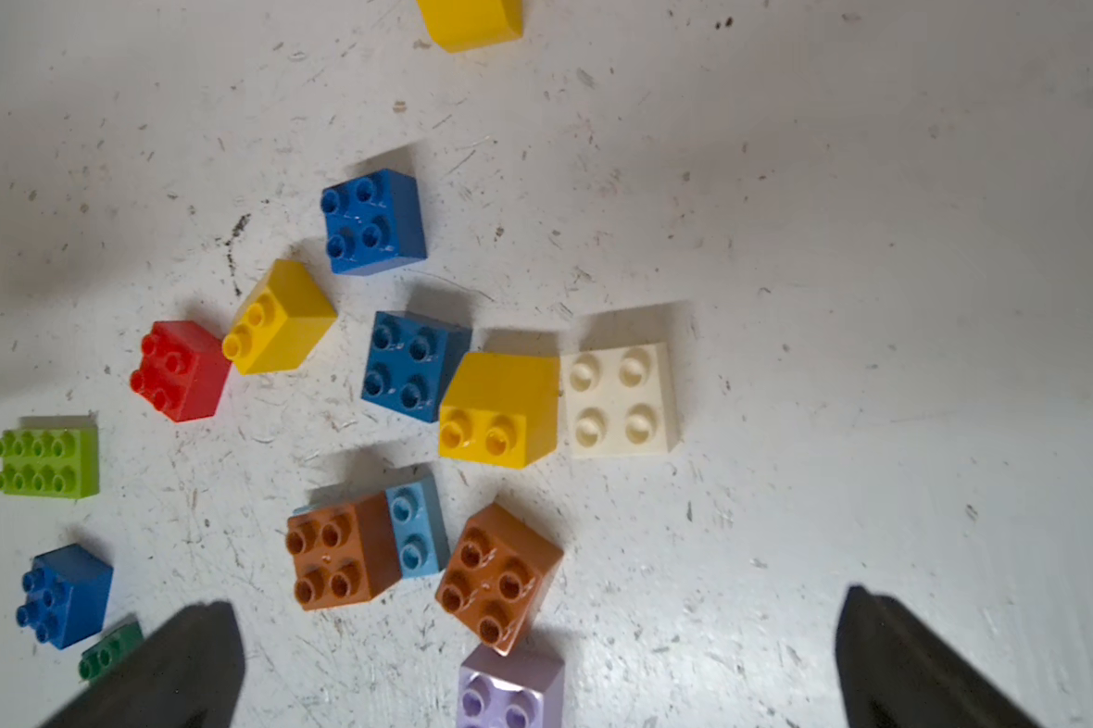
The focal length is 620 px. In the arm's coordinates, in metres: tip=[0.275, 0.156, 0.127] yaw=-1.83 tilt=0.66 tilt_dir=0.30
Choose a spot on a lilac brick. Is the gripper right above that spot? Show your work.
Lilac brick: pixel (508, 716)
Where the gripper would land: (671, 481)
Gap right in the image ≈ -0.049 m
Gap up in the image ≈ -0.071 m
Image right, in the arm's axes = (cos(yaw), sin(yaw)) = (cos(-1.83), sin(-1.83)) = (-0.256, -0.967)
Image up, in the arm's axes = (-sin(yaw), cos(yaw)) = (0.967, -0.256)
Move = gap right · image right + gap up · image up = -0.049 · (-0.256, -0.967) + (-0.071) · (0.967, -0.256) = (-0.056, 0.066) m
Goal = tip + move = (0.275, 0.156) + (-0.056, 0.066) = (0.219, 0.222) m
Length of the move = √((-0.056)² + 0.066²) = 0.087 m
Lined up (within 0.02 m)? 0.087 ≥ 0.02, so no
